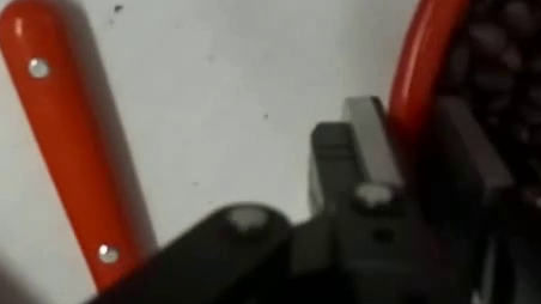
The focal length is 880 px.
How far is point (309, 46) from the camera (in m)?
0.220
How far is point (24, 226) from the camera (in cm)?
23.0
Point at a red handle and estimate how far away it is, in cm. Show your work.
Position in the image: (29, 29)
Edges: (41, 151), (100, 129)
Apparent size = sqrt((100 - 41)^2 + (151 - 129)^2) = 63 px
Actual size: about 1.5 cm
Depth = focal length * actual size / apparent size = 880 * 1.5 / 63 = 21.0 cm
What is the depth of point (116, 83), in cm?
22.1
